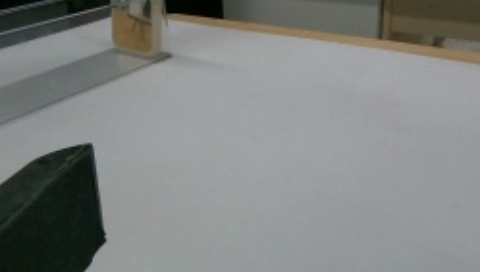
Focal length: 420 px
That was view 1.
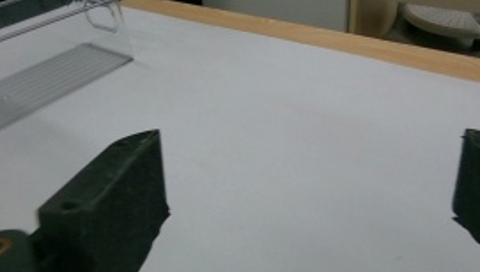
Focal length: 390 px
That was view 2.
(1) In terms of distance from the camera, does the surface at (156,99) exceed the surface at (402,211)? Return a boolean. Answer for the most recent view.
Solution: true
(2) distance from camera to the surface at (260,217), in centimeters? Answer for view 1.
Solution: Depth: 23.0 cm.
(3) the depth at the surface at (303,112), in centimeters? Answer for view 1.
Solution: It's about 33.3 cm away.
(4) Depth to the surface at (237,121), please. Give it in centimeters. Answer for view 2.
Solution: Estimated at 33.1 cm.
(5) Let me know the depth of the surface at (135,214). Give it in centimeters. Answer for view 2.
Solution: Close to 8.5 cm.
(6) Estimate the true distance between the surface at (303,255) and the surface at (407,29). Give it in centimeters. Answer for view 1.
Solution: It comes to 146.1 cm.
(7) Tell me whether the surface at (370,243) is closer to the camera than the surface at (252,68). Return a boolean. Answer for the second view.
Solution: true
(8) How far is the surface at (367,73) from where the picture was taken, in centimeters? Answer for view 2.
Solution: Maybe 37.2 cm.
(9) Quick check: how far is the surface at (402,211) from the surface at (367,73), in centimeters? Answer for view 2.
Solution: About 17.8 cm.
